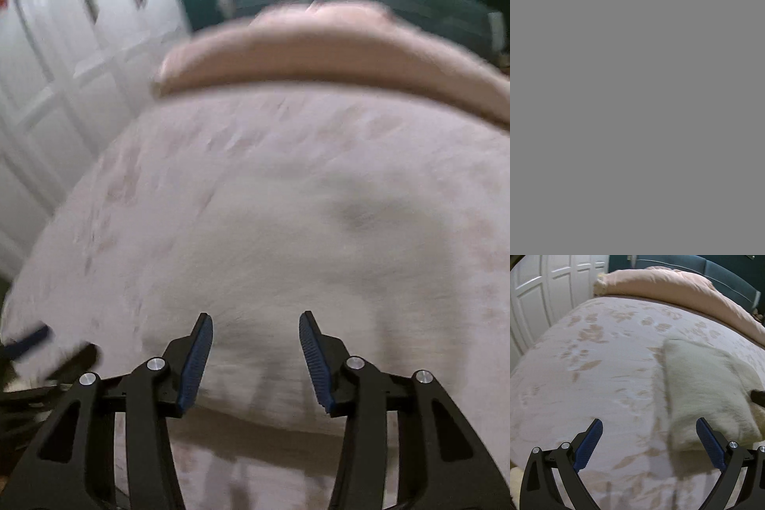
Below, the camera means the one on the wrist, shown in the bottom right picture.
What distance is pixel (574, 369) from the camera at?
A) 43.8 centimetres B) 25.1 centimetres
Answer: B) 25.1 centimetres
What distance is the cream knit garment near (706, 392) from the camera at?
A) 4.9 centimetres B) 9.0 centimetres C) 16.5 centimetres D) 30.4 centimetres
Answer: C) 16.5 centimetres
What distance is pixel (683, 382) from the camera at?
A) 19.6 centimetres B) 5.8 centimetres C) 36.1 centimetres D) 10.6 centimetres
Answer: A) 19.6 centimetres
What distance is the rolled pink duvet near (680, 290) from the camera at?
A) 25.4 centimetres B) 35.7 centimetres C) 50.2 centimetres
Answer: C) 50.2 centimetres
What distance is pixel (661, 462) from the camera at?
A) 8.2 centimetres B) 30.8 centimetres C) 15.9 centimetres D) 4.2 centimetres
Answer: C) 15.9 centimetres
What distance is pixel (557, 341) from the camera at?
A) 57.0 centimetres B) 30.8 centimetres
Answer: B) 30.8 centimetres
